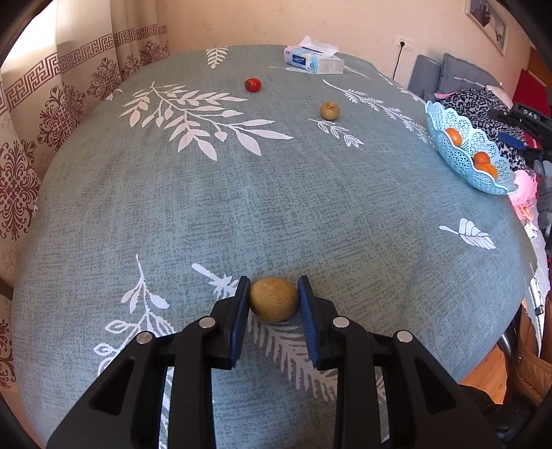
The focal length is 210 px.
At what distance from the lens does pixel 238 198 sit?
16.6 cm

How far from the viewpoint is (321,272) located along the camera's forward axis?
0.136 meters

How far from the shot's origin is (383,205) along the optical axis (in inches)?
6.73

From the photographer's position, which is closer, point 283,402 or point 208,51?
point 283,402

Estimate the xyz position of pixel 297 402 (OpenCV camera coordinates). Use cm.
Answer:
(1.3, 9.5, 8.6)

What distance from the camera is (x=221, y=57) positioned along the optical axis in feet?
1.334

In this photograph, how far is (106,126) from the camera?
219 mm

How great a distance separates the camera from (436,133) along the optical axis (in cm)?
21.0

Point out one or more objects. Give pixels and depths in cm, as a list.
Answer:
- brown fruit [274,299]: 10.3 cm
- tabletop [241,207]: 16.1 cm
- tissue box [313,60]: 35.1 cm
- table [276,207]: 16.2 cm

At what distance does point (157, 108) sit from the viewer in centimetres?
25.5

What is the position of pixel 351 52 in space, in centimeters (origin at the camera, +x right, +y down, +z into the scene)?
(49.5, -112.3, 94.6)

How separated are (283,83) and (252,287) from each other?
1.194 ft

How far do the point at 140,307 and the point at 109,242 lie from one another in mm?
63

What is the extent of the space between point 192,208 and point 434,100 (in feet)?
5.792

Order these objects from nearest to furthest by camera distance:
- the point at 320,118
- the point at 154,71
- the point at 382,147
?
the point at 382,147 < the point at 320,118 < the point at 154,71

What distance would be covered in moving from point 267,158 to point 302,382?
183 millimetres

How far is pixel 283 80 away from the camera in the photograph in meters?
0.331

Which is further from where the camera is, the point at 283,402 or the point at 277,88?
the point at 277,88
